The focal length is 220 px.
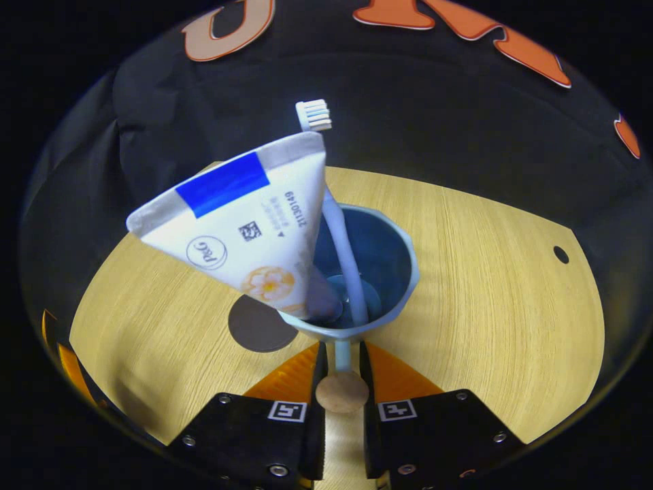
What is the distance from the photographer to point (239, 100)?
12.39 inches

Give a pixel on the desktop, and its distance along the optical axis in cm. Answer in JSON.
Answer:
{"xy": [500, 300], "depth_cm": 18.4}

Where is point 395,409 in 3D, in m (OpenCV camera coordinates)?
(0.025, 0.072, 0.058)

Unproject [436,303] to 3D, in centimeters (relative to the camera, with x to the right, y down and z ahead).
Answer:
(11.1, 6.7, 19.4)

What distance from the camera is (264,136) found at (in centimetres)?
39.9

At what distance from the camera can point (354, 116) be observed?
0.310m

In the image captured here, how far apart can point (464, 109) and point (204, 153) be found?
0.505 metres

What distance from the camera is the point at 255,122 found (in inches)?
14.46

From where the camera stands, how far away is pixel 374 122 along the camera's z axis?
0.309m

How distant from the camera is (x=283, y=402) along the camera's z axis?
6.6 centimetres

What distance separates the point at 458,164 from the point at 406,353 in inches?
14.26

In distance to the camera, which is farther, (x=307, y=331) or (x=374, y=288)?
(x=374, y=288)

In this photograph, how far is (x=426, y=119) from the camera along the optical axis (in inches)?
10.50

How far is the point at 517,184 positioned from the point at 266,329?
49.4cm

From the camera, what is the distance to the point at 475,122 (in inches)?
8.95

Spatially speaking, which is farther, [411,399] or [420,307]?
[420,307]

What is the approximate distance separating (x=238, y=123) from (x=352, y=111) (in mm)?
238

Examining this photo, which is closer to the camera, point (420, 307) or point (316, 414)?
point (316, 414)

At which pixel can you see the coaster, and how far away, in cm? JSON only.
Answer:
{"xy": [256, 331], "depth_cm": 18.4}
